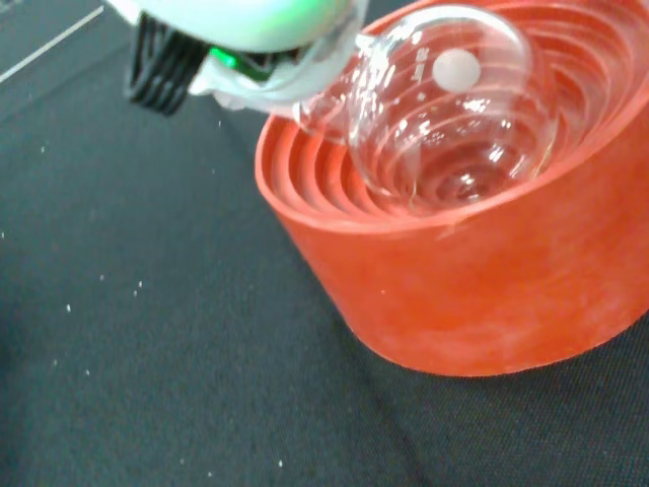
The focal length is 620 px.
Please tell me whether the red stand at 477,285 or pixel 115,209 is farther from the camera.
Pixel 115,209.
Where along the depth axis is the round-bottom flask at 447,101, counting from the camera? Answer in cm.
14.0cm.
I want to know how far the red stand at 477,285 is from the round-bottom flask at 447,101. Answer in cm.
4.5cm.
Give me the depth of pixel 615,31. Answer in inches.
5.4in.
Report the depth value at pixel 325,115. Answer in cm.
15.5cm.
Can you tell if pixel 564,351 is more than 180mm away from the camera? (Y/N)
N.
